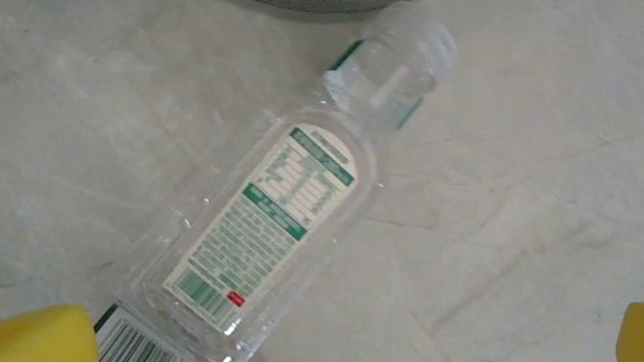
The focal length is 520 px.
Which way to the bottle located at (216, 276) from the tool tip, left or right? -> Aligning the TCP with the bottle located at (216, 276) requires a shift to the left.
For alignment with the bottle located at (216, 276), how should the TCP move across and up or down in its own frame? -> The alignment correction needed for the bottle located at (216, 276) in gripper coordinates is 4.6 centimeters to the left and 4.7 centimeters down.
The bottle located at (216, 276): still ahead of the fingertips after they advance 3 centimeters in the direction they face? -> yes
